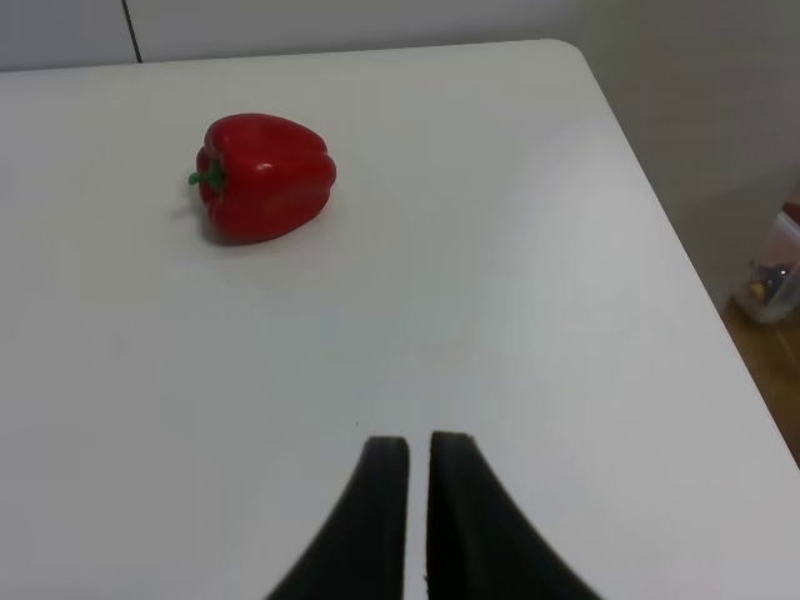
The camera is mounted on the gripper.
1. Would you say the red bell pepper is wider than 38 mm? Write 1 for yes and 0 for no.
1
